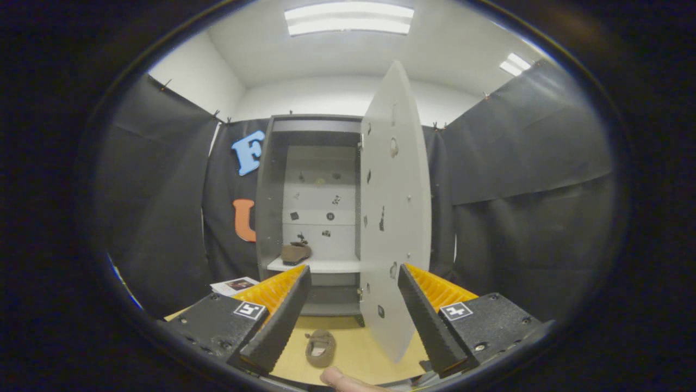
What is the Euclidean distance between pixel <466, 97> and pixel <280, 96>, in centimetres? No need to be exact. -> Approximately 239 centimetres.
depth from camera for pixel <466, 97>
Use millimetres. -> That's 1592 millimetres.
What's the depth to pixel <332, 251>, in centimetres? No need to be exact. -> Maybe 80 centimetres.
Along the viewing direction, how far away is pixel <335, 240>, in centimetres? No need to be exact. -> Estimated at 81 centimetres.
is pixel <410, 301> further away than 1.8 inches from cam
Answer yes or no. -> Yes
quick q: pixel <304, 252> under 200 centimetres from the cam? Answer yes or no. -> Yes
